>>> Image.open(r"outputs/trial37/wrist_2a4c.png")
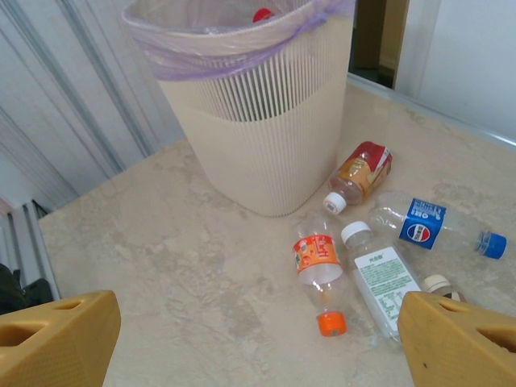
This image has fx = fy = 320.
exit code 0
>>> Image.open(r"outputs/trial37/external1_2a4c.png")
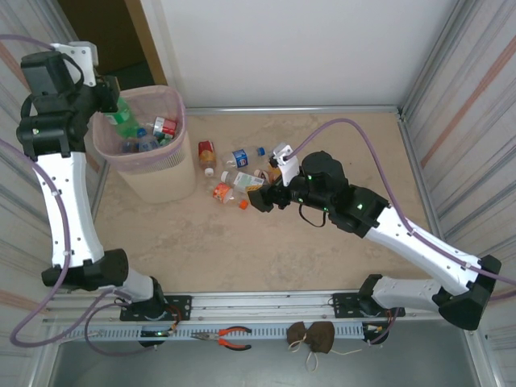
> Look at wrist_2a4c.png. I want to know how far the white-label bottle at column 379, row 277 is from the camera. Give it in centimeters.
37.8 cm
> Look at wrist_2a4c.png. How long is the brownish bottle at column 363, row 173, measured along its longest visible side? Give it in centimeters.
13.4 cm
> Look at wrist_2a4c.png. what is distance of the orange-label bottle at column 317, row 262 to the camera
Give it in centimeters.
38.5 cm
